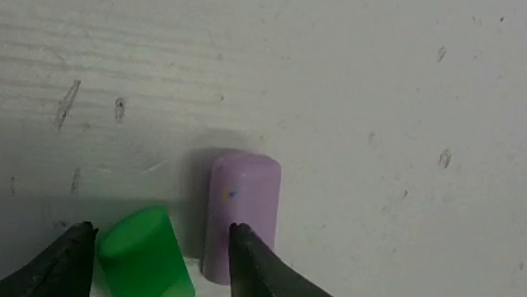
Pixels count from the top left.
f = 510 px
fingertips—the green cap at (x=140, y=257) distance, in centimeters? 1.1 cm
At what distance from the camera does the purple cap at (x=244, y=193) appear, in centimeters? 15.4 cm
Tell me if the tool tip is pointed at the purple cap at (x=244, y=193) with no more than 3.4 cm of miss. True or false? true
